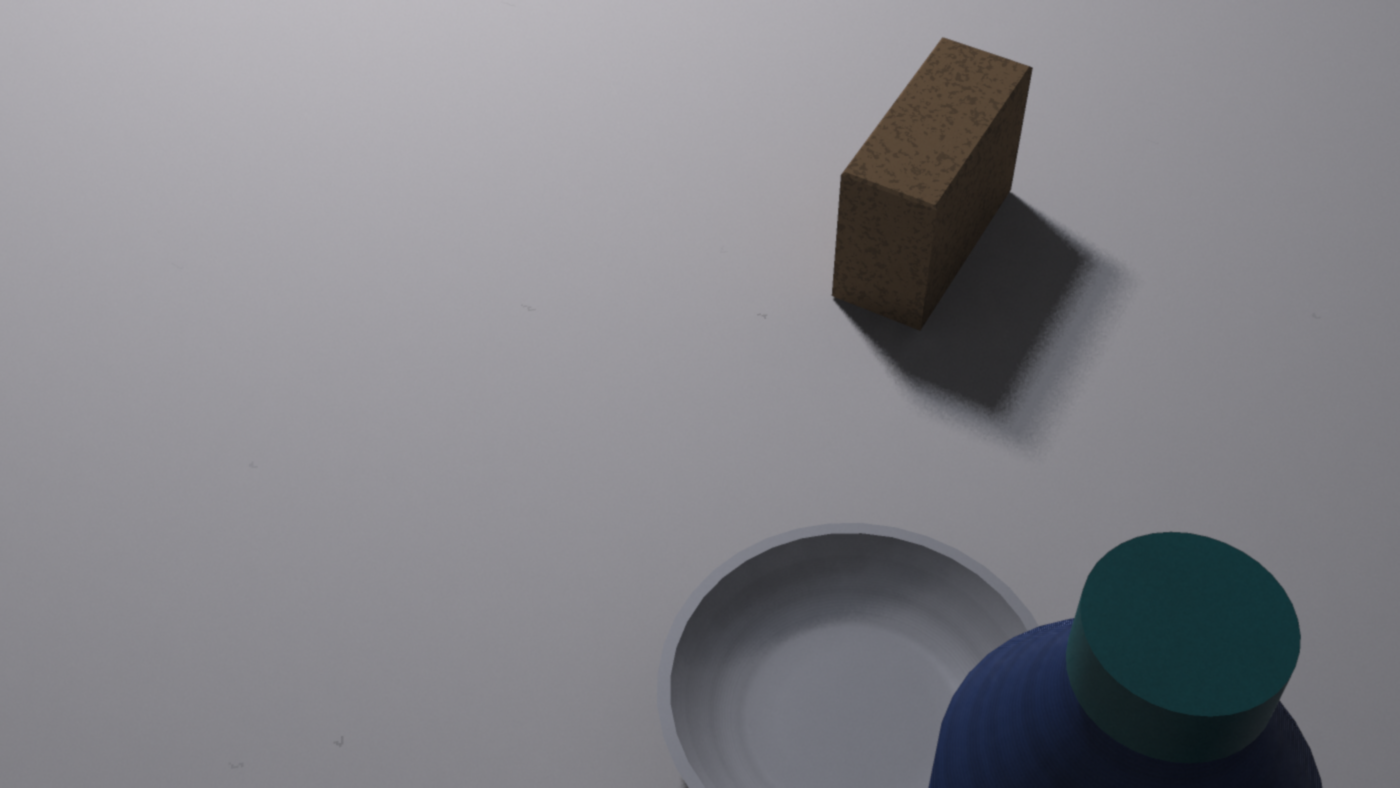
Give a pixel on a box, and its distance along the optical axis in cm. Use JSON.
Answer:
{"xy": [929, 182], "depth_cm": 45.2}

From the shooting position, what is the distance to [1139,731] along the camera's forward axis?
0.24 m

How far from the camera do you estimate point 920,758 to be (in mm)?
395

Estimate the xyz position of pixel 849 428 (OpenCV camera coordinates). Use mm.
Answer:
(39, 9, 461)

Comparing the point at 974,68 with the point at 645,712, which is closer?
the point at 645,712

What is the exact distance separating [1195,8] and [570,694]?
319 mm

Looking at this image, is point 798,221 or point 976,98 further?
point 798,221

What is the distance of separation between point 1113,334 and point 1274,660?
252mm

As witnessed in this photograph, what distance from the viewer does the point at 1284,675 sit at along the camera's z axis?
23.7cm

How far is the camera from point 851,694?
1.330 ft

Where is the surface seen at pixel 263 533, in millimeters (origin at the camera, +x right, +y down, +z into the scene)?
(-110, 35, 441)

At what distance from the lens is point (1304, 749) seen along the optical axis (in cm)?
27.4

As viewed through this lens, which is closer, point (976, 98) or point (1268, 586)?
point (1268, 586)

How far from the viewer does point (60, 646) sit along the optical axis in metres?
0.42

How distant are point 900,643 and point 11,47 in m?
0.35

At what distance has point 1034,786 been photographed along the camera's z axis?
0.851 ft

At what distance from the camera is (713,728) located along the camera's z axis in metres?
0.40

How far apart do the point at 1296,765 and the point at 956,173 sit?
222 mm
